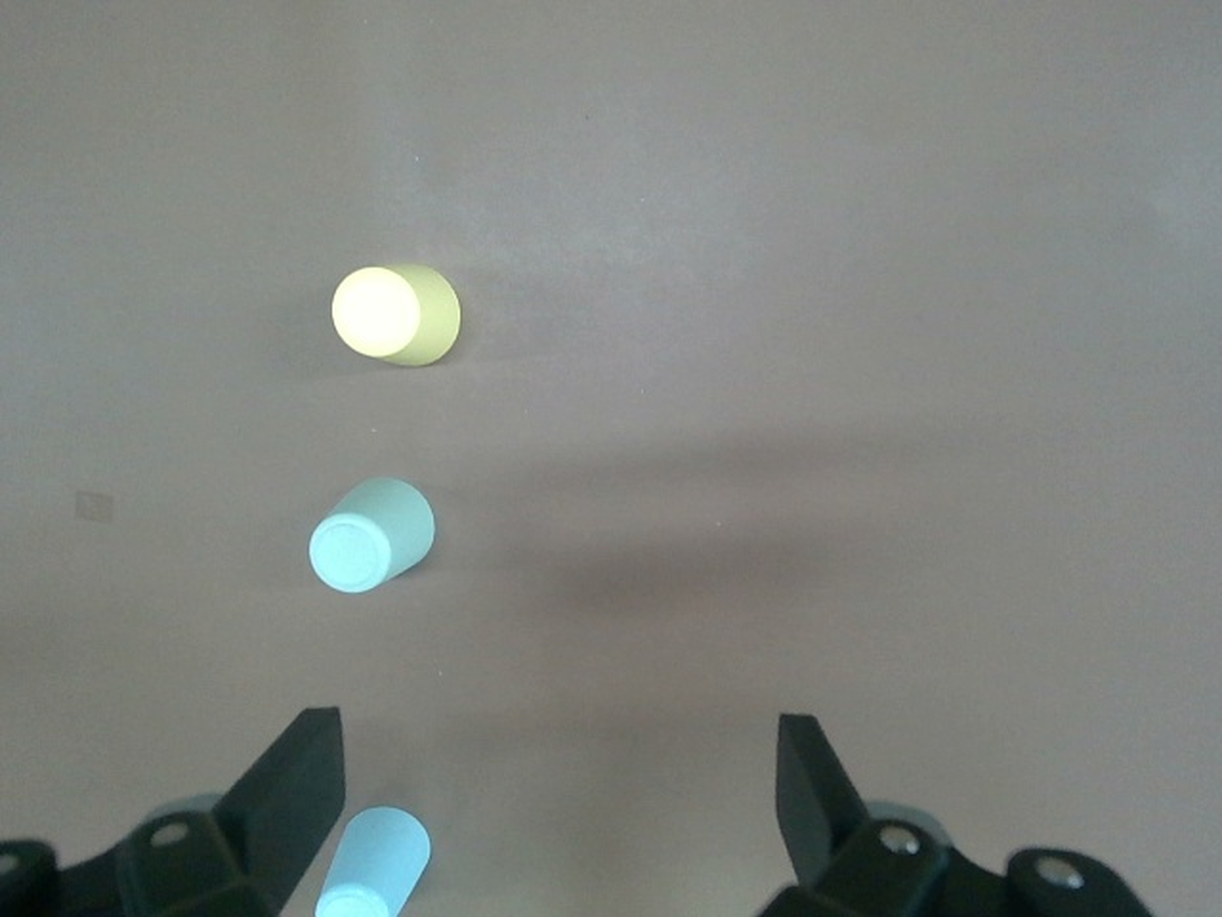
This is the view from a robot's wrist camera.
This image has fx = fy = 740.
width of the light blue cup at (x=375, y=535)? (in millimeters) Number only.

65

